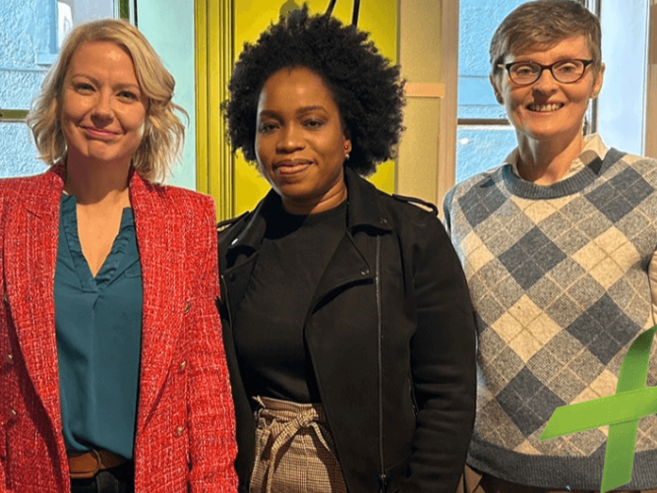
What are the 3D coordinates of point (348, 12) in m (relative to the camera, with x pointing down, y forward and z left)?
(-0.85, 2.57, -0.07)

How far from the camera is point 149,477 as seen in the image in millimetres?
1292

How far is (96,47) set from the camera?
1376mm

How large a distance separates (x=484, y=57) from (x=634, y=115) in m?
0.69

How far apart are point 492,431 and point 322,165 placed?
689 millimetres

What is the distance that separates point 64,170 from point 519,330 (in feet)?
3.33

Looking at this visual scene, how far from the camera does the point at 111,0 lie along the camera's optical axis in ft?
8.38

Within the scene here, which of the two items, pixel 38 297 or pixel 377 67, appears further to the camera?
pixel 377 67

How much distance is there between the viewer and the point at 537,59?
5.13ft

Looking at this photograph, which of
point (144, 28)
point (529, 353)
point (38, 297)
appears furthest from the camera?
point (144, 28)

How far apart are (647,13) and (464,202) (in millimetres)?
1784

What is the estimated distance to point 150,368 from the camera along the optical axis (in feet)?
4.27

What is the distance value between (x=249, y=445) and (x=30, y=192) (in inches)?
26.0

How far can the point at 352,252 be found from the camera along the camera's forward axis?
144 cm

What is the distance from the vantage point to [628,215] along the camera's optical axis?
1.51m

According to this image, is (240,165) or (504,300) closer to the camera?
(504,300)

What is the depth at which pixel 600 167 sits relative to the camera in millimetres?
1573

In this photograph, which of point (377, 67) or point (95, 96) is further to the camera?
point (377, 67)

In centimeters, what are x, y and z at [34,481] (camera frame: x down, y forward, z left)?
(43, 129, 54)

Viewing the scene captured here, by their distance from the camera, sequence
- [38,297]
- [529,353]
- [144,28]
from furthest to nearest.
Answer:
[144,28]
[529,353]
[38,297]

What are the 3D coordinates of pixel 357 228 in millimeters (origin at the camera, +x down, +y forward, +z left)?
(-37, 1466, -60)

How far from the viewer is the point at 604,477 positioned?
36.6 inches

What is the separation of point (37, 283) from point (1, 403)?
237 mm
